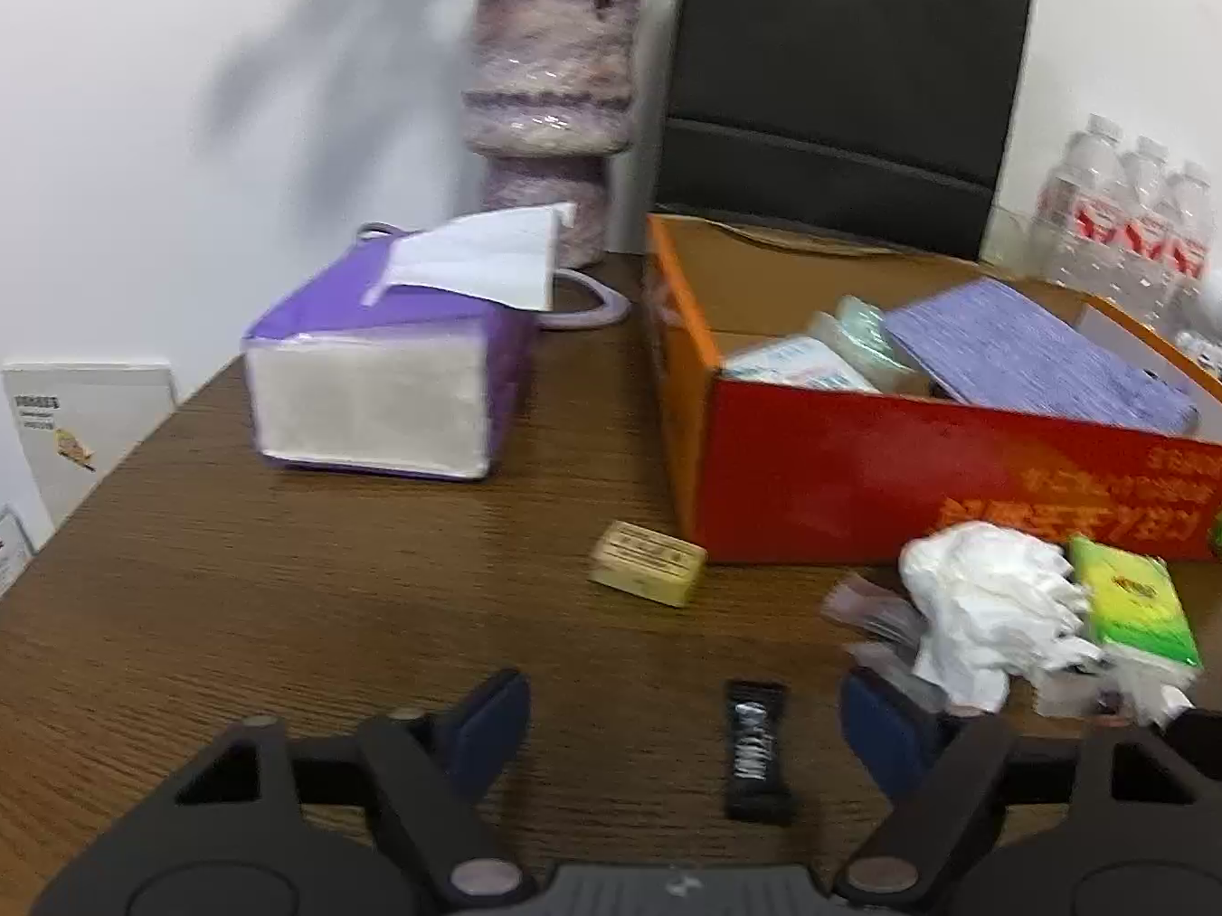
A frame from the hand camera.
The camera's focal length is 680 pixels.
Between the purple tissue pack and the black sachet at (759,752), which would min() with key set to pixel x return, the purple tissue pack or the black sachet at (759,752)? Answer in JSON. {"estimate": "the purple tissue pack"}
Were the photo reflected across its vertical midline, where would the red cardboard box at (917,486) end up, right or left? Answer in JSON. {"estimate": "left"}
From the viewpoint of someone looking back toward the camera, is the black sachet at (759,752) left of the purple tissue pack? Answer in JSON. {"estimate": "yes"}
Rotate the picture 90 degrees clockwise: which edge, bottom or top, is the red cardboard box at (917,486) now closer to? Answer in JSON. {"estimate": "bottom"}
